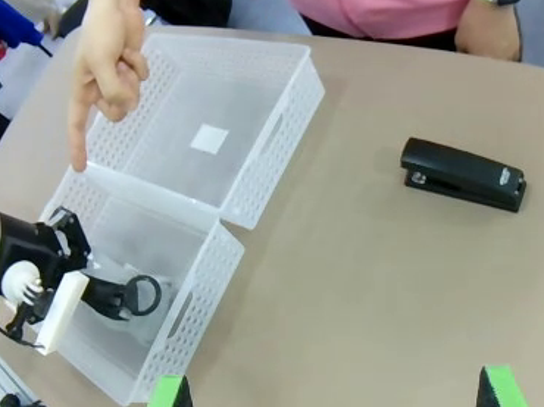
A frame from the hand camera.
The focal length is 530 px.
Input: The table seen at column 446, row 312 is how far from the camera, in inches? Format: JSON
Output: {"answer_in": 18.6}
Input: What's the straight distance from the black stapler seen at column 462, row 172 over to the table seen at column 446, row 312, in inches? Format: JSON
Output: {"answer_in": 5.0}
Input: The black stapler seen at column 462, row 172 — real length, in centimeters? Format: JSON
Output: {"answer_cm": 11.7}
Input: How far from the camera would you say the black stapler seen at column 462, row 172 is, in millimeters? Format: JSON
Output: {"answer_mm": 467}
